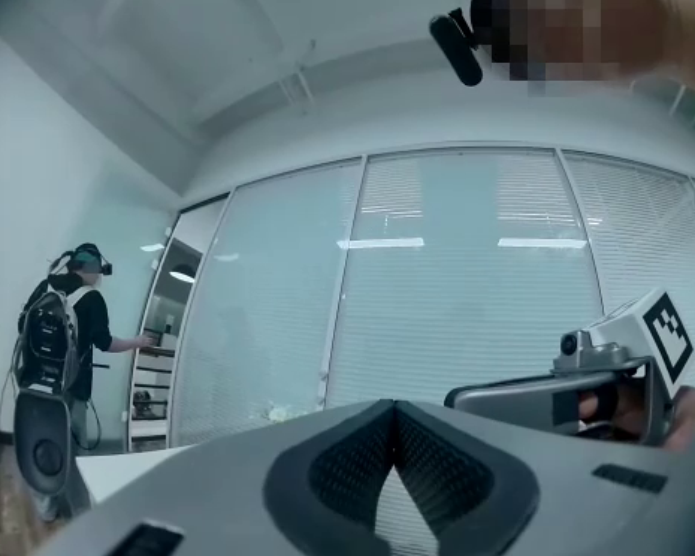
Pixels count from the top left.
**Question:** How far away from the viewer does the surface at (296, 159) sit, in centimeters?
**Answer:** I'd say 149.8 cm.

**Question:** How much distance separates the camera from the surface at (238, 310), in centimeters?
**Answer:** It's about 119.7 cm away.

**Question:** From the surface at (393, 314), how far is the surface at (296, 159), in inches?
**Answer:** About 50.3 in apart.

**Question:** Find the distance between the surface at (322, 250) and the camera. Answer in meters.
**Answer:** 1.111 m or so.

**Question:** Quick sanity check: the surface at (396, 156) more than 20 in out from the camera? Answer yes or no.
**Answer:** Yes

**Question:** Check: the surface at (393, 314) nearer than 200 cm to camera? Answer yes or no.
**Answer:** Yes

